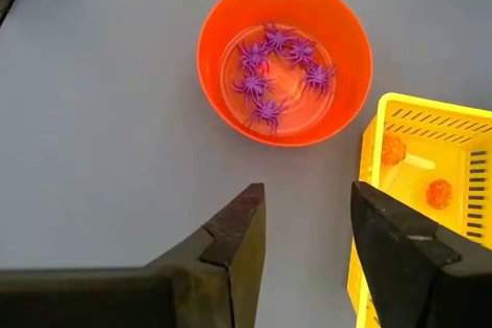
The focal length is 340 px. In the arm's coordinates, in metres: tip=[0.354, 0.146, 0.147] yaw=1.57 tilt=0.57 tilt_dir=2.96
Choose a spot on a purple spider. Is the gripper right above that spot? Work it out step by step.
Purple spider: pixel (277, 37)
Going straight down, the gripper lands at: (266, 211)
Gap right in the image: about 0.007 m
Gap up in the image: about 0.133 m
Image right, in the arm's axes = (cos(yaw), sin(yaw)) = (cos(1.57), sin(1.57)) = (0.001, 1.000)
Image up, in the arm's axes = (-sin(yaw), cos(yaw)) = (-1.000, 0.001)
Move = gap right * image right + gap up * image up = 0.007 * (0.001, 1.000) + 0.133 * (-1.000, 0.001) = (-0.133, 0.007) m
Goal = tip + move = (0.354, 0.146) + (-0.133, 0.007) = (0.221, 0.153) m
Distance to move = sqrt((-0.133)^2 + 0.007^2) = 0.133 m
Lined up (within 0.02 m)? 0.133 >= 0.02, so no
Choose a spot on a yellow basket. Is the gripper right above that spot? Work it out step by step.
Yellow basket: pixel (470, 145)
Going straight down, the gripper lands at: (266, 211)
Gap right in the image: about 0.161 m
Gap up in the image: about 0.051 m
Image right, in the arm's axes = (cos(yaw), sin(yaw)) = (cos(1.57), sin(1.57)) = (0.001, 1.000)
Image up, in the arm's axes = (-sin(yaw), cos(yaw)) = (-1.000, 0.001)
Move = gap right * image right + gap up * image up = 0.161 * (0.001, 1.000) + 0.051 * (-1.000, 0.001) = (-0.051, 0.161) m
Goal = tip + move = (0.354, 0.146) + (-0.051, 0.161) = (0.303, 0.307) m
Distance to move = sqrt((-0.051)^2 + 0.161^2) = 0.169 m
Lined up (within 0.02 m)? 0.169 >= 0.02, so no
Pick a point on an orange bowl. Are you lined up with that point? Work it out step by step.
Orange bowl: pixel (291, 1)
Going straight down, the gripper lands at: (266, 211)
Gap right in the image: about 0.015 m
Gap up in the image: about 0.150 m
Image right, in the arm's axes = (cos(yaw), sin(yaw)) = (cos(1.57), sin(1.57)) = (0.001, 1.000)
Image up, in the arm's axes = (-sin(yaw), cos(yaw)) = (-1.000, 0.001)
Move = gap right * image right + gap up * image up = 0.015 * (0.001, 1.000) + 0.150 * (-1.000, 0.001) = (-0.150, 0.015) m
Goal = tip + move = (0.354, 0.146) + (-0.150, 0.015) = (0.204, 0.161) m
Distance to move = sqrt((-0.150)^2 + 0.015^2) = 0.151 m
Lined up (within 0.02 m)? 0.151 >= 0.02, so no
